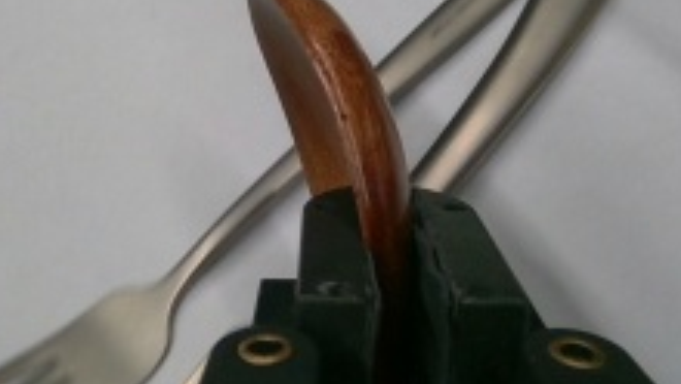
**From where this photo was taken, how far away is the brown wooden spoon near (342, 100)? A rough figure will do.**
9 centimeters

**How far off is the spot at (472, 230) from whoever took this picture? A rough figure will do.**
9 centimeters

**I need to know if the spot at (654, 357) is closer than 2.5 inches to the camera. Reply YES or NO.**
NO

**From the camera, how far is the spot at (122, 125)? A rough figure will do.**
18 centimeters

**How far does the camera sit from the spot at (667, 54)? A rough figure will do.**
17 centimeters

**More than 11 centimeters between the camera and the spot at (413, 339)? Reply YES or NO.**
NO

